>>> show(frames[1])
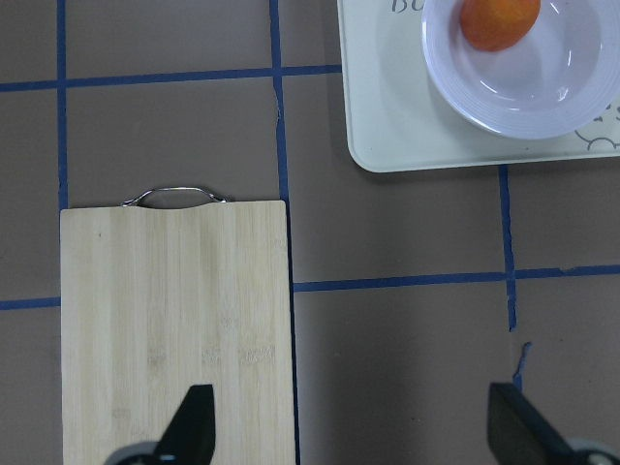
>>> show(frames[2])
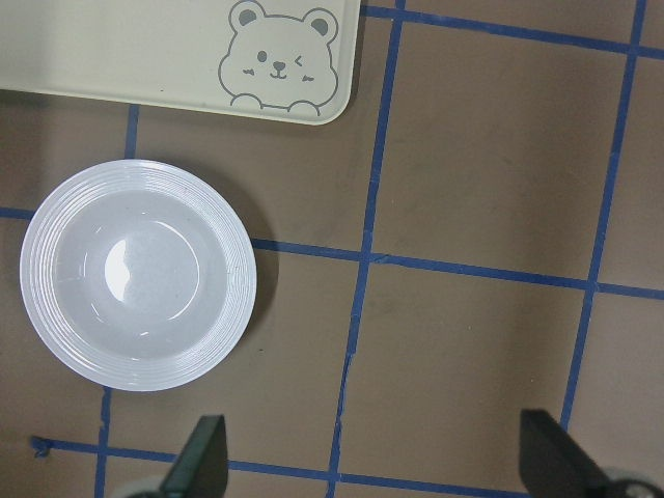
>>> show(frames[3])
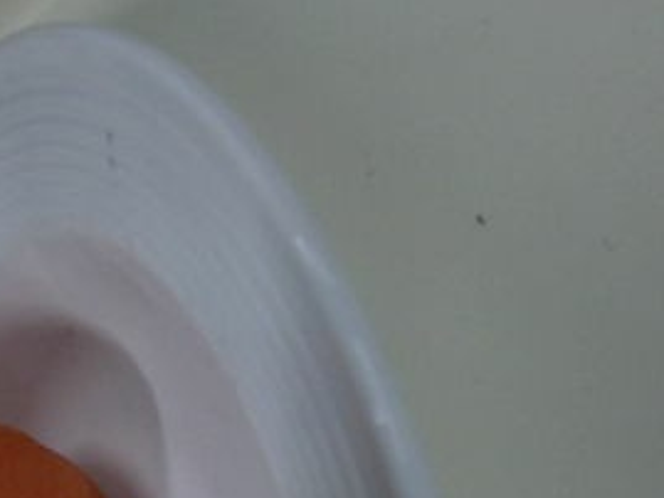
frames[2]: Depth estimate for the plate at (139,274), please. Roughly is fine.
19 inches.
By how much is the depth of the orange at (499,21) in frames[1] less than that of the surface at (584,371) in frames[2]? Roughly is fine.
3 inches.
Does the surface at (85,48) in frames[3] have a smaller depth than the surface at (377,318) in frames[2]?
Yes.
